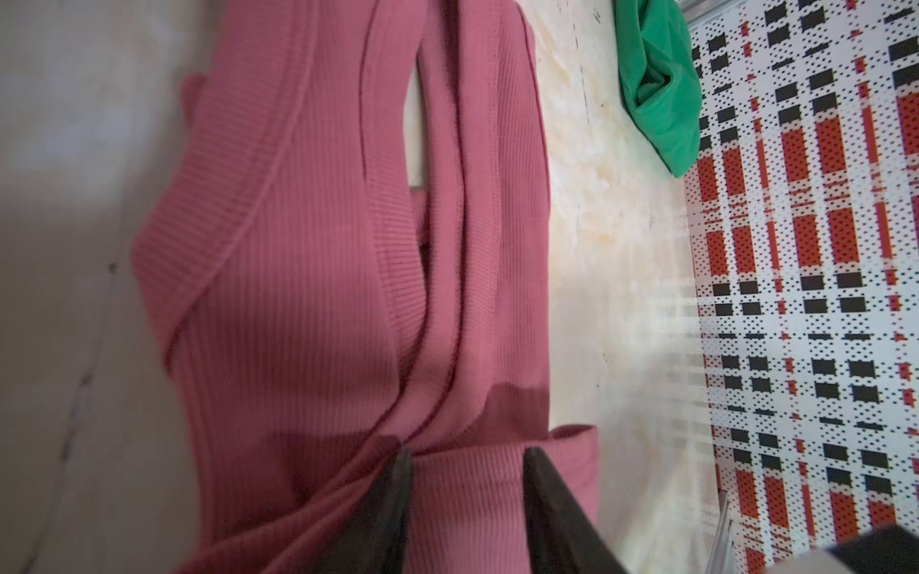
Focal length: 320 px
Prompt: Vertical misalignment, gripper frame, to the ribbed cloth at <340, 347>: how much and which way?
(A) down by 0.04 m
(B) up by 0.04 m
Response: B

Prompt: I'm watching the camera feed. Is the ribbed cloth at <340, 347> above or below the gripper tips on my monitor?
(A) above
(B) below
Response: A

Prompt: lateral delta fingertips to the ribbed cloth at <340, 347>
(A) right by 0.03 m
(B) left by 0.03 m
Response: B

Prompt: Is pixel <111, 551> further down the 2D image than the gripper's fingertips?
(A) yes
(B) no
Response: A

